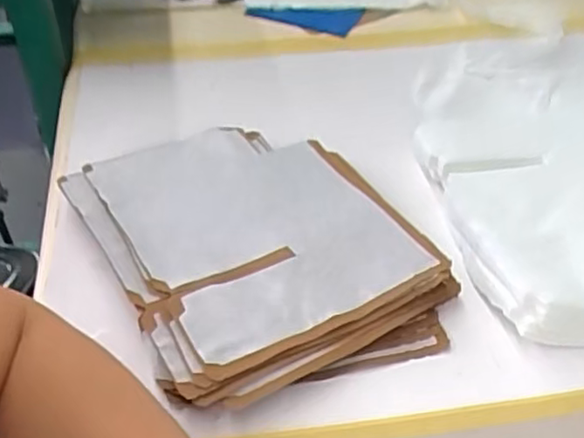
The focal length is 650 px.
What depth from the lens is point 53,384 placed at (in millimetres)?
312

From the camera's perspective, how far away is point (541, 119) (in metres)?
0.618

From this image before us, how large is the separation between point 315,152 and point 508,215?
179mm

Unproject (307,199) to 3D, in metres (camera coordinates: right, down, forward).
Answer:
(0.013, -0.016, 0.519)

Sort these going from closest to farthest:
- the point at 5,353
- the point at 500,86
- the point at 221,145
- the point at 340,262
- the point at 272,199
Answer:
the point at 5,353 < the point at 340,262 < the point at 272,199 < the point at 221,145 < the point at 500,86

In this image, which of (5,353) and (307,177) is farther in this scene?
(307,177)

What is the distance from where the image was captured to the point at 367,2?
838 millimetres

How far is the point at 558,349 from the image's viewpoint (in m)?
0.436

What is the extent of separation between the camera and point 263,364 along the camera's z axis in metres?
0.401

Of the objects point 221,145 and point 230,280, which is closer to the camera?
point 230,280

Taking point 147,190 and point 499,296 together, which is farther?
point 147,190

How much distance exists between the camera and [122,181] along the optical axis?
53.8cm

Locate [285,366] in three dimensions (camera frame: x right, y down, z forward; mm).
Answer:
(-4, 92, 406)

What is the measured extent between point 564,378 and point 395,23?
0.540 m

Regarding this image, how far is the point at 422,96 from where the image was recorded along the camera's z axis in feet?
2.274

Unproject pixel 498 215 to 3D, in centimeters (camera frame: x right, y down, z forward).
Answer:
(15.3, -0.3, 47.7)

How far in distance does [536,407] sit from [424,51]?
47.6 centimetres

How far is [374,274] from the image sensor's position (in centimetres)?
44.8

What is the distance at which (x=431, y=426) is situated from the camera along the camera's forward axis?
396 mm

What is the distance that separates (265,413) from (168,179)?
0.752 feet

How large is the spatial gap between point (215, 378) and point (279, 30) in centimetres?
53.7

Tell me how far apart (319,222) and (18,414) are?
25.3cm

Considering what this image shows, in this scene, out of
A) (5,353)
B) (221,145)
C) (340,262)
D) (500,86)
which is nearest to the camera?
(5,353)
